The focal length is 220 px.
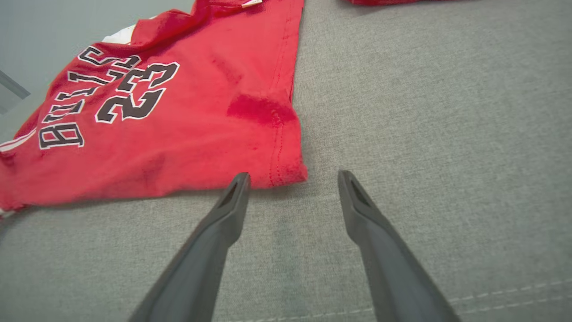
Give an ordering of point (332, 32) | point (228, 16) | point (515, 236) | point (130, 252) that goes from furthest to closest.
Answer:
point (228, 16)
point (332, 32)
point (130, 252)
point (515, 236)

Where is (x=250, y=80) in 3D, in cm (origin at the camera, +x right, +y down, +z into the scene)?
(-2.7, -6.3, 17.4)

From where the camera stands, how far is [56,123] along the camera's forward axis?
0.21m

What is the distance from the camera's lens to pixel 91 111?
215 millimetres

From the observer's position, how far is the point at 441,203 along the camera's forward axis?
4.19 inches

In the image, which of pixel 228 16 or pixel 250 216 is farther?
pixel 228 16

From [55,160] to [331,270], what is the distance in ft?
0.86

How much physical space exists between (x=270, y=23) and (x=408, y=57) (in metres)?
0.15

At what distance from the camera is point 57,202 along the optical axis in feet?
0.58

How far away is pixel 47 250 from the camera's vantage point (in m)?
0.17

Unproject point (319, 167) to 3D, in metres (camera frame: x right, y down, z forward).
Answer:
(0.021, 0.004, 0.131)

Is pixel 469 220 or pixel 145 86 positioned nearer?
pixel 469 220

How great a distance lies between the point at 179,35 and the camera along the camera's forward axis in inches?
10.71

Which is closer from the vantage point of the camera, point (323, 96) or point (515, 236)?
point (515, 236)

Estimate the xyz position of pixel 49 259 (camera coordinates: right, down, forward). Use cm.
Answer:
(-19.2, 8.1, 16.7)

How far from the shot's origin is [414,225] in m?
0.11

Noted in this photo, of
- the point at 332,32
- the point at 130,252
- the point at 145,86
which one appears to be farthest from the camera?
the point at 145,86

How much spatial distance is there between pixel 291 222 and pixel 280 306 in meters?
0.04

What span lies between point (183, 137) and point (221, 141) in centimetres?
3.8

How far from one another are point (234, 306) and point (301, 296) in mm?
38

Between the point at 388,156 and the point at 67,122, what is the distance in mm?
289

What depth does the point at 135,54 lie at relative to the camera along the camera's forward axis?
10.37 inches

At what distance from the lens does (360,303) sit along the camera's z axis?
0.11 meters
